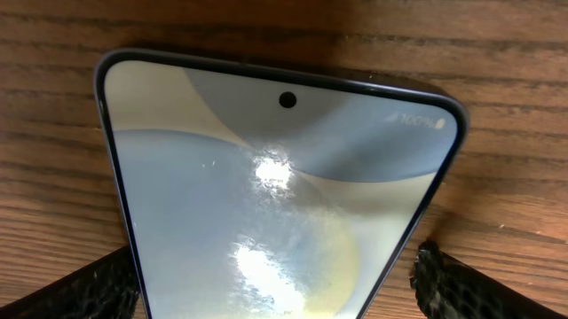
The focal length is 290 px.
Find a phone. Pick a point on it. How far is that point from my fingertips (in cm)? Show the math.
Where the fingertips would meet: pixel (282, 262), depth ≈ 9.5 cm
Phone: pixel (280, 164), depth ≈ 7.2 cm
Forward = object depth − fingertip depth = 7.2 − 9.5 = -2.3 cm
Right of the fingertips ≈ 0.0 cm
Down from the fingertips ≈ -3.3 cm
Straight-line distance = √(forward² + right² + down²) = √((-2.3)² + 0.0² + (-3.3)²) = 4.0 cm
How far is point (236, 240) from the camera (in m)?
0.087
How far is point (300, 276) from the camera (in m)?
0.097
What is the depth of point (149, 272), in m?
0.095
